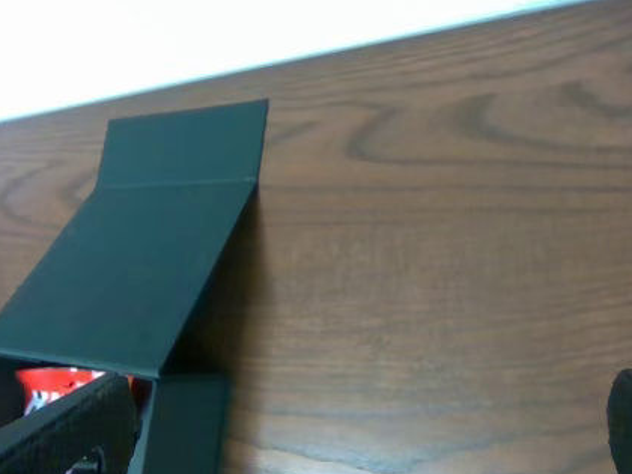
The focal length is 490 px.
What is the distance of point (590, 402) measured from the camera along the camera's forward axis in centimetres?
28.4

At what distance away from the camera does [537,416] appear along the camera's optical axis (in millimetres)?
296

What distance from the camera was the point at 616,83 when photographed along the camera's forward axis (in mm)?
315

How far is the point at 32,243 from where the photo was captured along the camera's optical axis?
56.0cm

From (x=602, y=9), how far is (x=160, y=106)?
41.4cm

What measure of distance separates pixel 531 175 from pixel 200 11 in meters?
0.316

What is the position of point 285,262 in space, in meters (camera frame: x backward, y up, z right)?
(-0.407, -0.021, -0.024)

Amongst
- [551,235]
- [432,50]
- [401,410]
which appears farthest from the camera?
[432,50]

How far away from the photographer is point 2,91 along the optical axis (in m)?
0.609

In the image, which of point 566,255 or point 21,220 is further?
point 21,220

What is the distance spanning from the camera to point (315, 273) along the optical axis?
1.284 feet

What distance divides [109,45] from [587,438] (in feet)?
1.731

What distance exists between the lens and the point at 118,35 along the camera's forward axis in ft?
1.579

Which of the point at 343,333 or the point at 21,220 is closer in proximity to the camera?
the point at 343,333

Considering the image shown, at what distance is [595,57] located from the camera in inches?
12.83

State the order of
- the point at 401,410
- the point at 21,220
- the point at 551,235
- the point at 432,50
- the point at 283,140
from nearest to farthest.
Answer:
the point at 551,235 → the point at 401,410 → the point at 432,50 → the point at 283,140 → the point at 21,220

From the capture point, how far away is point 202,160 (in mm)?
471

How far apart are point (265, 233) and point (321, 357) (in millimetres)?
116

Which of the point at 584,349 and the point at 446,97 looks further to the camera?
the point at 446,97

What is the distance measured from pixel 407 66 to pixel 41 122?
1.473ft

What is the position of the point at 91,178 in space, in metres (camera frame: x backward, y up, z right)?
(-0.541, 0.062, -0.236)

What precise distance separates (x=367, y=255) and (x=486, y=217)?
9.3 cm

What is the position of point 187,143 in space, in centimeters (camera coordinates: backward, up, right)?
(-48.5, 9.0, -12.3)
